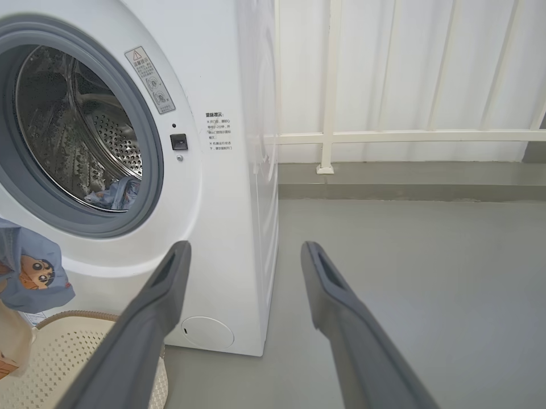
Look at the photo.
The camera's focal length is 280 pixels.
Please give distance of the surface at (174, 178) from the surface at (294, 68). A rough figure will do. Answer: 81 centimeters
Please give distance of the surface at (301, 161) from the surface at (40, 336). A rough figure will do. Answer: 104 centimeters
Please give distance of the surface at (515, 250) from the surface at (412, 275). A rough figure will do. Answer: 33 centimeters
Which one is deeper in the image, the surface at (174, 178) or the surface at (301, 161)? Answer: the surface at (301, 161)
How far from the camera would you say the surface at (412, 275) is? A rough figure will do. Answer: 76 centimeters
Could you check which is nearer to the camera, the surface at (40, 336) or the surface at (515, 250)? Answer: the surface at (40, 336)
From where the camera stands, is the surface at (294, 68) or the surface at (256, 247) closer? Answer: the surface at (256, 247)
